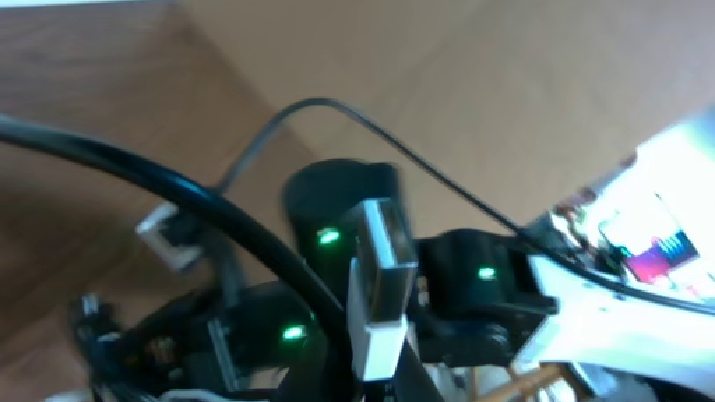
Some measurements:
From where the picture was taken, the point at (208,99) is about 79.6 cm away.
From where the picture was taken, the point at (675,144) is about 241.9 cm away.
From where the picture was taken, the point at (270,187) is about 78.5 cm away.
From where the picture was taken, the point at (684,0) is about 74.0 cm away.
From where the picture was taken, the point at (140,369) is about 28.5 cm away.
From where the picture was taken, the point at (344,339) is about 9.0 cm away.
